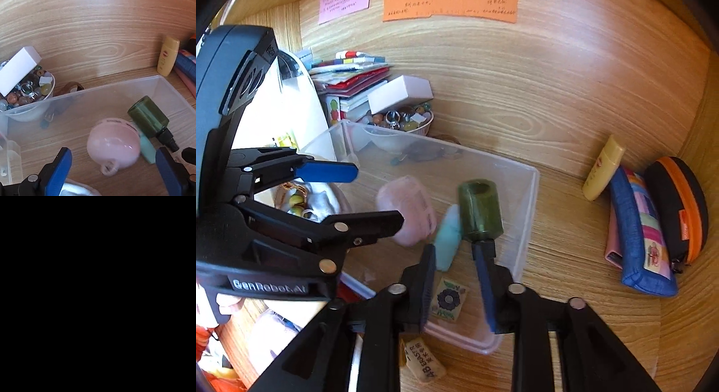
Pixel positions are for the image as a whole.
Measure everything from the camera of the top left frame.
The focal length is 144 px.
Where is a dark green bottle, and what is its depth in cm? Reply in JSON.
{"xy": [148, 117], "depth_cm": 19.6}
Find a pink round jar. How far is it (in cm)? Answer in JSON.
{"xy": [113, 146], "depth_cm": 13.8}
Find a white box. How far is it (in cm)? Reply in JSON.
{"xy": [16, 71], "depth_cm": 15.7}
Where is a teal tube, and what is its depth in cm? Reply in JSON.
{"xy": [147, 149], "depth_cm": 19.1}
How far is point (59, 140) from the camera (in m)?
0.203
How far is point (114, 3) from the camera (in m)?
0.211
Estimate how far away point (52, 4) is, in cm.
16.8
